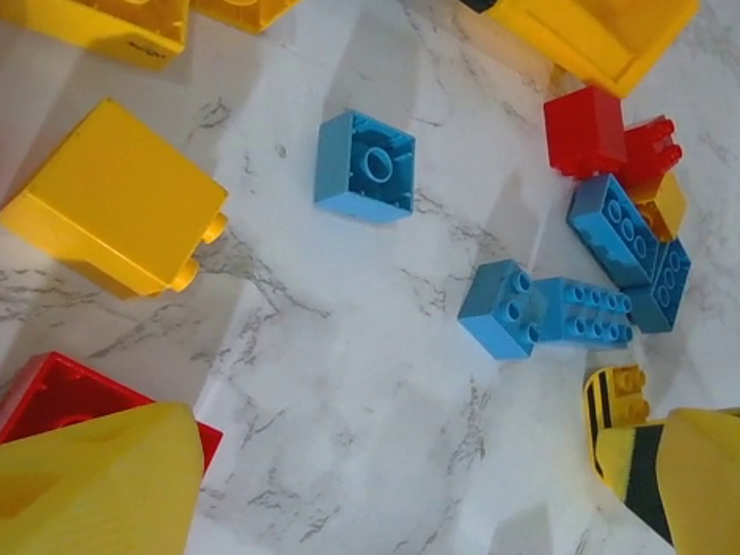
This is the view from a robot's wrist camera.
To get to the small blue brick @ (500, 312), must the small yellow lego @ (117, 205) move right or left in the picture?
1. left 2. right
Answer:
2. right
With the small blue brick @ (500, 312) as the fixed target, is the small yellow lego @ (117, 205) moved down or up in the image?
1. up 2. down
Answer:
2. down
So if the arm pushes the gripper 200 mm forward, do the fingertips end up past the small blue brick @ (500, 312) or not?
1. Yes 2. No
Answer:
1. Yes
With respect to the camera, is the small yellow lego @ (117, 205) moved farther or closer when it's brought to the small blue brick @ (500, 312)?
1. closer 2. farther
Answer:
2. farther
